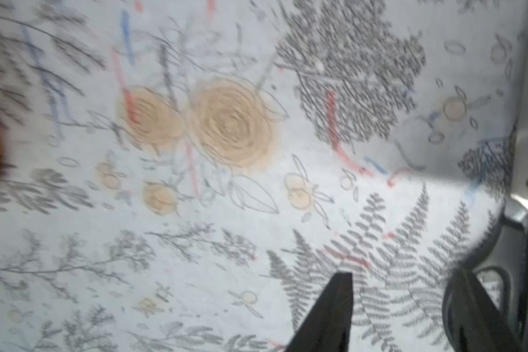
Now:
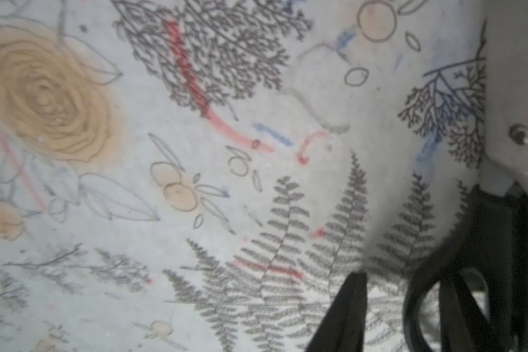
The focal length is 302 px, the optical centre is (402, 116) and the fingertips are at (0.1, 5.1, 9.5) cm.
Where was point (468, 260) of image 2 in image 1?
[490, 264]
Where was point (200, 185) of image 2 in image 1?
[315, 192]
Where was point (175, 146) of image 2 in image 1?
[307, 164]
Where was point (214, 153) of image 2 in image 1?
[333, 172]
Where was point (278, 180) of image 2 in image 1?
[370, 195]
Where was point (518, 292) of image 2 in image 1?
[523, 289]
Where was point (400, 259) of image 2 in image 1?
[441, 260]
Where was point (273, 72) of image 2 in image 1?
[385, 129]
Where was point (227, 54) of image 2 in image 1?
[360, 114]
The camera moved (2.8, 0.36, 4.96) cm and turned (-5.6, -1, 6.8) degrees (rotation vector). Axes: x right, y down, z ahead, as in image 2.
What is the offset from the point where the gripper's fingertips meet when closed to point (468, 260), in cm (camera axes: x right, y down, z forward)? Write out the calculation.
Same point in image 1: (490, 264)
Lens distortion: small, but non-square pixels can throw off triangulation
Depth: about 8.3 cm
Right of the camera: about 1.8 cm
Down from the camera: about 3.7 cm
From the fingertips = (right, down, depth) - fingertips = (1.8, 3.7, 8.3) - (0.1, 5.1, 9.5) = (1.7, -1.4, -1.2) cm
Between the fingers? maybe
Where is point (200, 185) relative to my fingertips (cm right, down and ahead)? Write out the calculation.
Same point in image 1: (315, 192)
Lens distortion: small
Corrected for the turn = (315, 192) rotated by (5.6, 1, -6.8) degrees = (330, 170)
Shift in x = 330 - 200 = 130 px
Pixels from centre = 330 - 402 = -72 px
Depth = (focal length * move right - pixels from centre * move ahead) / shift = (302 * 2.8 - (-72) * 4.96) / 130 = (845.6 - (-357.12)) / 130 = 1202.72 / 130 = 9.3 cm
Right of the camera = (x - centre x) * depth / focal length = (200 - 402) * 9.3 / 302 = -6.2 cm
Down from the camera = (y - centre y) * depth / focal length = (185 - 116) * 9.3 / 302 = 2.1 cm
From the fingertips = (right, down, depth) - fingertips = (-6.2, 2.1, 9.3) - (0.1, 5.1, 9.5) = (-6.3, -3.0, -0.2) cm
Between the fingers? no
